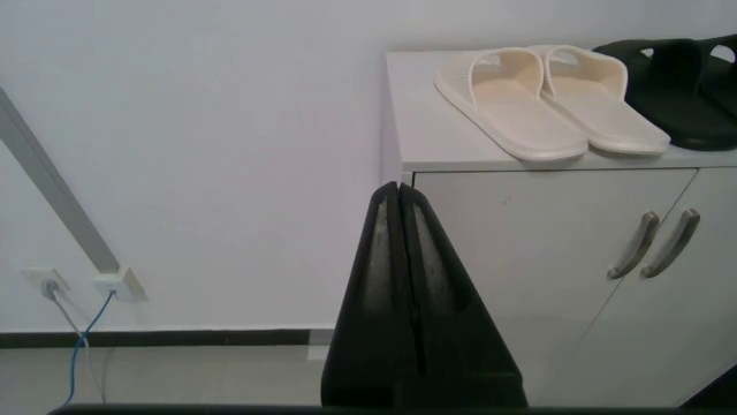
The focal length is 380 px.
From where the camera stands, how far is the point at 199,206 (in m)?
0.610

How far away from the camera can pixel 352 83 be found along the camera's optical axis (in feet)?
1.616

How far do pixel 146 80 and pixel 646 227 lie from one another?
57.6 cm

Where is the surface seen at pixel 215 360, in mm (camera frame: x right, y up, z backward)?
(-329, -331, -835)

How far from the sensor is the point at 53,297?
728mm

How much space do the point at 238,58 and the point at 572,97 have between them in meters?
0.380

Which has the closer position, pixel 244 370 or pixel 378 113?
pixel 378 113

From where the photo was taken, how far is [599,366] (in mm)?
486

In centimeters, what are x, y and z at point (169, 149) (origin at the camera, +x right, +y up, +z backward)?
(-28.1, 9.0, -54.5)

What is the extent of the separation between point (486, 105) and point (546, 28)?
0.247 metres

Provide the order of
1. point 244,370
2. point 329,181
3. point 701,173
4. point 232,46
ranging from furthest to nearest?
point 244,370 > point 329,181 > point 232,46 > point 701,173

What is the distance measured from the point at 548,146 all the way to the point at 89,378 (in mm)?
988

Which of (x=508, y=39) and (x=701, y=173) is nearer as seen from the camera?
(x=701, y=173)

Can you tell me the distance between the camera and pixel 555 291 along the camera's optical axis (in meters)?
0.379

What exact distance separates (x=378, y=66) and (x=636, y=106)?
28.6cm

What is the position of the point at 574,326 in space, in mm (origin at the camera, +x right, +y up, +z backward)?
(239, -131, -424)

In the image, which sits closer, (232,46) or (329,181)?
(232,46)

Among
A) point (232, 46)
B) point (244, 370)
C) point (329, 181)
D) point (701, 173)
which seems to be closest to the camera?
point (701, 173)

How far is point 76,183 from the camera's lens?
0.578 meters

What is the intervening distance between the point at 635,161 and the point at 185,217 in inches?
23.94

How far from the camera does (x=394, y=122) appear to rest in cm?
32.4

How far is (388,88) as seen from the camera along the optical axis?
0.385 metres

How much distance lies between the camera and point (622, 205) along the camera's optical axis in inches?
12.13
